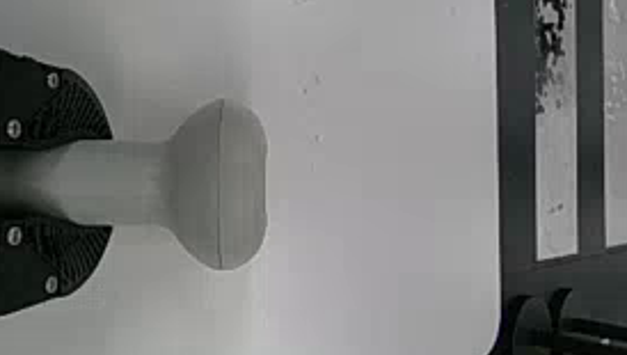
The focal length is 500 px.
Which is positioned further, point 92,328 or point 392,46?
point 392,46

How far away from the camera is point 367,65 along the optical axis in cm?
34.1

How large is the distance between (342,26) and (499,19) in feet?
6.11

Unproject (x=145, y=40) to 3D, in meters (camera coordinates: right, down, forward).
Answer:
(-0.082, -0.067, 0.235)

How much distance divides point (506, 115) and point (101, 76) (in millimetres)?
1983

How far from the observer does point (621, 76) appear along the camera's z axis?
2.83 m

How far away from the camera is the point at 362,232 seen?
336mm

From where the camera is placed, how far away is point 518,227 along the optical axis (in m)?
2.05

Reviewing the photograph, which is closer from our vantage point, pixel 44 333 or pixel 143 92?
pixel 44 333

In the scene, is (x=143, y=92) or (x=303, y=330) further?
(x=303, y=330)

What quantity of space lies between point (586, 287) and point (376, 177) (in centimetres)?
255.1

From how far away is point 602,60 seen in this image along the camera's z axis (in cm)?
265.4

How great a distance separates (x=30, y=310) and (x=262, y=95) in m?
0.16

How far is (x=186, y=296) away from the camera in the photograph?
0.25 metres

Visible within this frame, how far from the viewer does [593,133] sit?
2.57 m

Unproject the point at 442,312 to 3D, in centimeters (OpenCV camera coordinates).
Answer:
(9.9, 10.5, 39.6)

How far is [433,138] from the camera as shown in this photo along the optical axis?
0.39m

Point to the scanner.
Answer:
[223,184]
